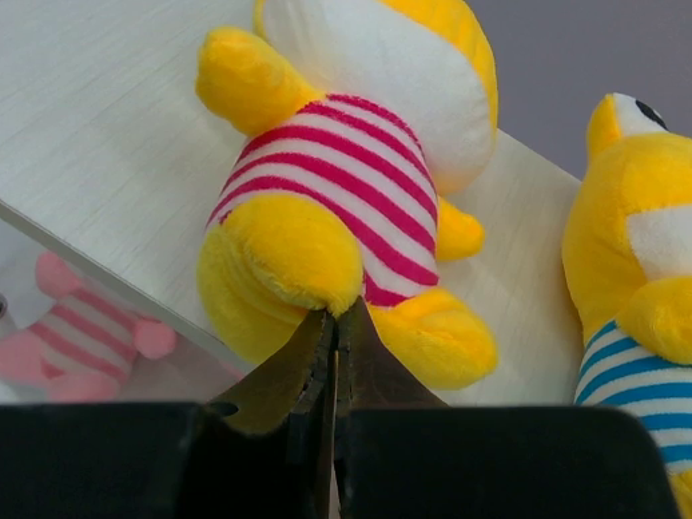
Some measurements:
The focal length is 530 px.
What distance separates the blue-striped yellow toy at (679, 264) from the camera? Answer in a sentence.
The depth of the blue-striped yellow toy at (679, 264) is 17.7 cm.
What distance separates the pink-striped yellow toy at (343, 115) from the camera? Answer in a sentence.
The depth of the pink-striped yellow toy at (343, 115) is 17.0 cm.
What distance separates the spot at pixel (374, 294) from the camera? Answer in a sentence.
The depth of the spot at pixel (374, 294) is 15.2 cm.
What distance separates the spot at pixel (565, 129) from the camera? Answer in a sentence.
The depth of the spot at pixel (565, 129) is 41.2 cm.
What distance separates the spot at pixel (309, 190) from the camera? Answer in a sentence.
The depth of the spot at pixel (309, 190) is 15.4 cm.
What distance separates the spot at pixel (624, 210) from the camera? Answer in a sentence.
The depth of the spot at pixel (624, 210) is 19.1 cm.
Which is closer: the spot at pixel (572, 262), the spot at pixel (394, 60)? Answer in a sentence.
For the spot at pixel (572, 262) versus the spot at pixel (394, 60), closer to the camera is the spot at pixel (394, 60).
